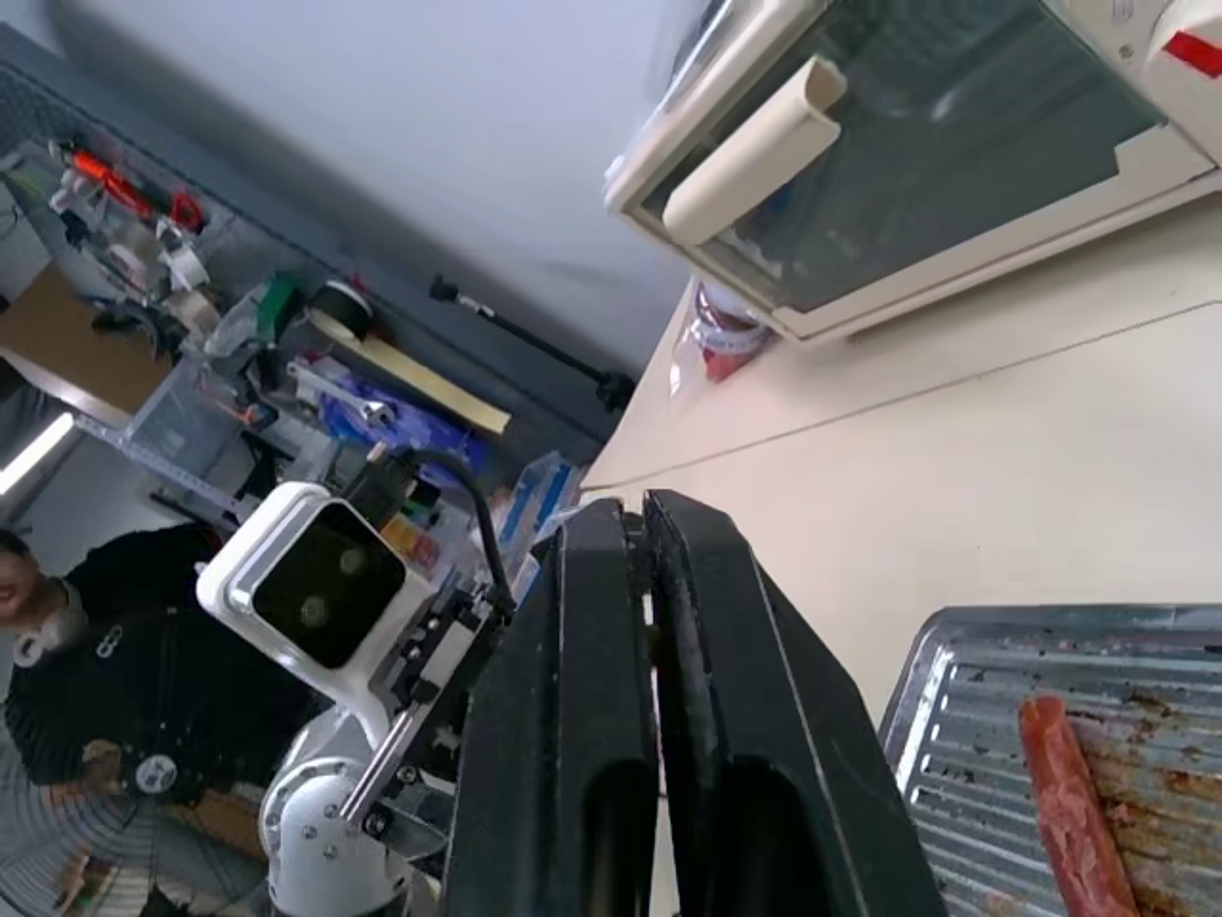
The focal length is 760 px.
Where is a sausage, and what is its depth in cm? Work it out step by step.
Position in the image: (1075, 835)
Edges: (1039, 823), (1099, 802)
Size in the image = √((1099 − 1039)² + (823 − 802)²) = 64 px
Actual size ≈ 1.7 cm
Depth = focal length × actual size / size in the image = 760 × 1.7 / 64 = 20.2 cm
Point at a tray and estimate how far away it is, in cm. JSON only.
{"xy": [1135, 669], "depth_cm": 23.2}
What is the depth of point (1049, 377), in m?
0.351
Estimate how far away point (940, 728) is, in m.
0.280
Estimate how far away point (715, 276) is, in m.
0.498
